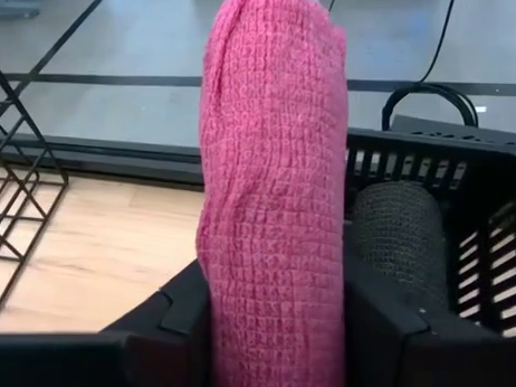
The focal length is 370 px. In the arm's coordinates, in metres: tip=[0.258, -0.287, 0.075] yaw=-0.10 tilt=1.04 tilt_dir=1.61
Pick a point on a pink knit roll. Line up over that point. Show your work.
Pink knit roll: at (273, 140)
Spot straight below the gripper: (268, 262)
Error right in the image ≈ 0.008 m
Error up in the image ≈ 0.003 m
Image right, in the arm's axes = (cos(yaw), sin(yaw)) = (cos(-0.10), sin(-0.10)) = (0.995, -0.100)
Image up, in the arm's axes = (-sin(yaw), cos(yaw)) = (0.100, 0.995)
Move = error right * image right + error up * image up = 0.008 * (0.995, -0.100) + 0.003 * (0.100, 0.995) = (0.008, 0.002) m
Target = tip + move = (0.258, -0.287) + (0.008, 0.002) = (0.266, -0.285) m
Length of the move = sqrt(0.008^2 + 0.002^2) = 0.008 m
Lined up to begin with (within 0.02 m)? 0.008 < 0.02, so yes
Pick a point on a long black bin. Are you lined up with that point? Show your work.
Long black bin: at (499, 218)
Spot straight below the gripper: (268, 262)
Error right in the image ≈ 0.088 m
Error up in the image ≈ 0.031 m
Image right, in the arm's axes = (cos(yaw), sin(yaw)) = (cos(-0.10), sin(-0.10)) = (0.995, -0.100)
Image up, in the arm's axes = (-sin(yaw), cos(yaw)) = (0.100, 0.995)
Move = error right * image right + error up * image up = 0.088 * (0.995, -0.100) + 0.031 * (0.100, 0.995) = (0.091, 0.022) m
Target = tip + move = (0.258, -0.287) + (0.091, 0.022) = (0.349, -0.265) m
Length of the move = sqrt(0.091^2 + 0.022^2) = 0.094 m
Lined up (within 0.02 m)? 0.094 >= 0.02, so no
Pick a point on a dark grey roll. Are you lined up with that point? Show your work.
Dark grey roll: at (397, 252)
Spot straight below the gripper: (268, 262)
Error right in the image ≈ 0.045 m
Error up in the image ≈ 0.018 m
Image right, in the arm's axes = (cos(yaw), sin(yaw)) = (cos(-0.10), sin(-0.10)) = (0.995, -0.100)
Image up, in the arm's axes = (-sin(yaw), cos(yaw)) = (0.100, 0.995)
Move = error right * image right + error up * image up = 0.045 * (0.995, -0.100) + 0.018 * (0.100, 0.995) = (0.047, 0.013) m
Target = tip + move = (0.258, -0.287) + (0.047, 0.013) = (0.305, -0.274) m
Length of the move = sqrt(0.047^2 + 0.013^2) = 0.049 m
Lined up (within 0.02 m)? 0.049 >= 0.02, so no
